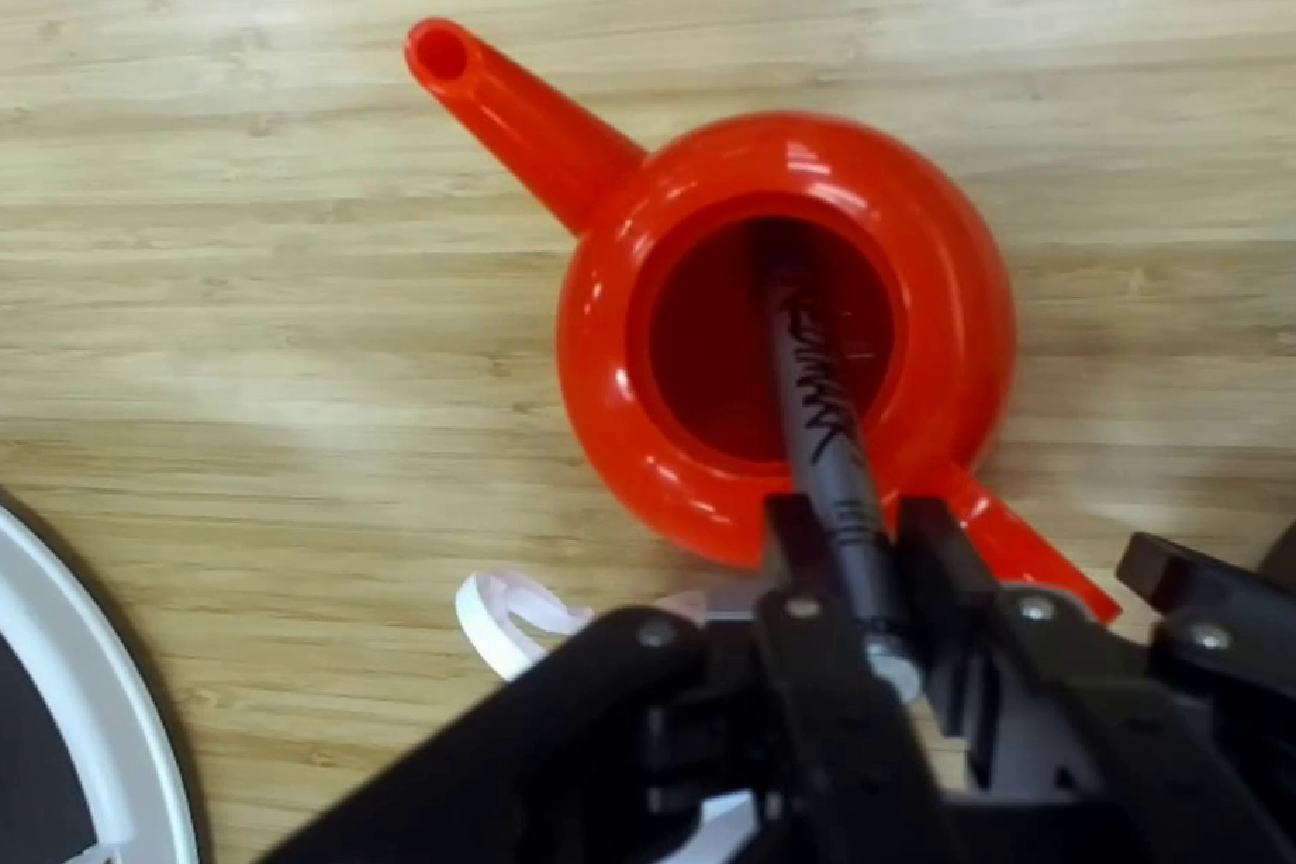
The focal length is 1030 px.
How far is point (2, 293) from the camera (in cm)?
34.6
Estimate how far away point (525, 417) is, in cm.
30.6
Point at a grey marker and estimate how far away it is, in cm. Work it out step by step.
Location: (830, 474)
Edge pixels: (792, 471), (864, 453)
Size in the image = √((864 − 792)² + (471 − 453)²) = 74 px
Real size ≈ 1.3 cm
Depth = focal length × real size ÷ size in the image = 1030 × 1.3 ÷ 74 = 18.1 cm
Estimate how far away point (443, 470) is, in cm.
31.4
